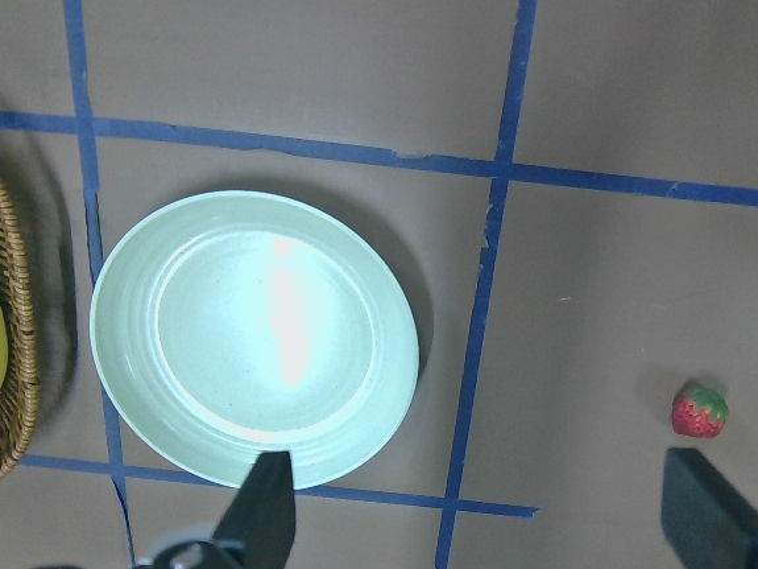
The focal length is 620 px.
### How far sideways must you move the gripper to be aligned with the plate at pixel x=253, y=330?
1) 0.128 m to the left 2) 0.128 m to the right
1

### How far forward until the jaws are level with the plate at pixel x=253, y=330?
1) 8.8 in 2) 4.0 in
1

